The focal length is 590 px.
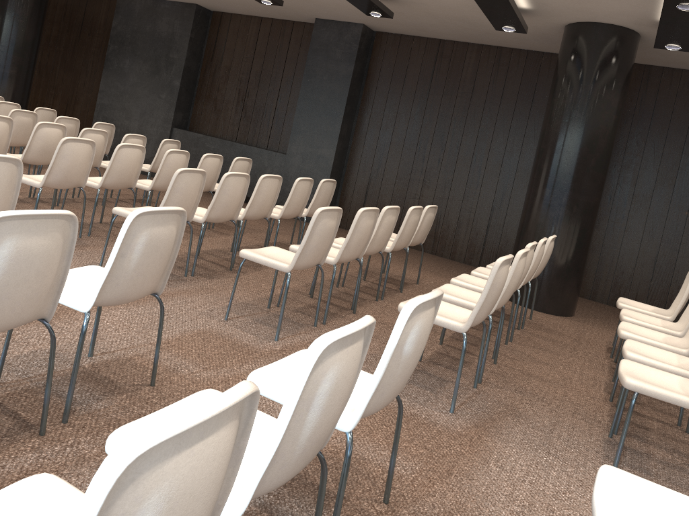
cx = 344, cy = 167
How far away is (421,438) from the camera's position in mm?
2878

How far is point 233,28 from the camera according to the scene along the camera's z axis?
34.2 feet

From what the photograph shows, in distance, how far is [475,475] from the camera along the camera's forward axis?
2.64 meters

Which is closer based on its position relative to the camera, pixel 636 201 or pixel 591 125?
pixel 591 125

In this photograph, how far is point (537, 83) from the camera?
817cm

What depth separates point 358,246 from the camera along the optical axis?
14.6 ft

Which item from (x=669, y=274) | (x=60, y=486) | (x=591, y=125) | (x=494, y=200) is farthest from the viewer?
(x=494, y=200)

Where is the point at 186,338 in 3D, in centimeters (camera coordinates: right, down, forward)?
(-93, 102, 348)

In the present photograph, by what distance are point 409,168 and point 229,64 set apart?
3.85 m

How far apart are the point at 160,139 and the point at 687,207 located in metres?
8.22

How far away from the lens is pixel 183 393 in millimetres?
2807

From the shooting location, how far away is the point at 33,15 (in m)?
10.6

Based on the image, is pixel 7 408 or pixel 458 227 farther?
pixel 458 227

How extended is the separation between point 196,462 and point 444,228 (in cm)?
793

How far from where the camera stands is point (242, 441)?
1.08 m

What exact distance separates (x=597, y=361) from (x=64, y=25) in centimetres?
1170

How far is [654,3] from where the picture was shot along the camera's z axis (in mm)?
5316

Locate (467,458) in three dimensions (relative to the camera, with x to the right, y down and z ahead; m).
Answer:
(0.58, 1.38, 2.78)

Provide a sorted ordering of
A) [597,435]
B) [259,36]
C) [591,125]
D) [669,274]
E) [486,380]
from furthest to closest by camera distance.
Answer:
1. [259,36]
2. [669,274]
3. [591,125]
4. [486,380]
5. [597,435]

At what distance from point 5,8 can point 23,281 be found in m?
10.2

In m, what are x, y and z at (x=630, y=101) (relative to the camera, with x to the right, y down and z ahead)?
(3.72, -0.85, 7.67)

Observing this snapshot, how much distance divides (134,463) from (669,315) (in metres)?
5.43

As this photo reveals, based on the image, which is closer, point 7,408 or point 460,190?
point 7,408
